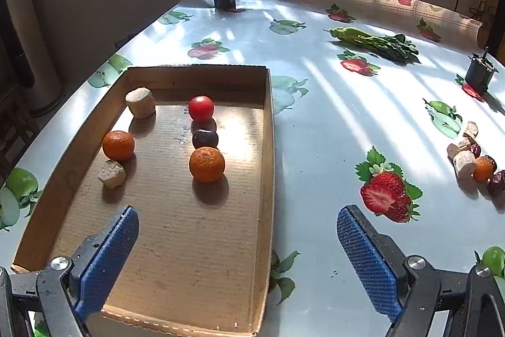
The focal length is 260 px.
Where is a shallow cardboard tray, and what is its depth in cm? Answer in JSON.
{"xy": [270, 170], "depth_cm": 21.9}
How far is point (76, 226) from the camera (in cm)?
20.5
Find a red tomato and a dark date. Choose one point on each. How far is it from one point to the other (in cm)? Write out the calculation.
Red tomato: pixel (201, 107), depth ≈ 28.7 cm
Dark date: pixel (205, 138), depth ≈ 25.8 cm
Difference in the image plane ≈ 3.4 cm
Depth difference = 28.7 - 25.8 = 2.9 cm
Straight-line distance = √(difference in the image plane² + depth difference²) = √(3.4² + 2.9²) = 4.5 cm
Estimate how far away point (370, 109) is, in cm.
31.8
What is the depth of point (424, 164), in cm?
24.8
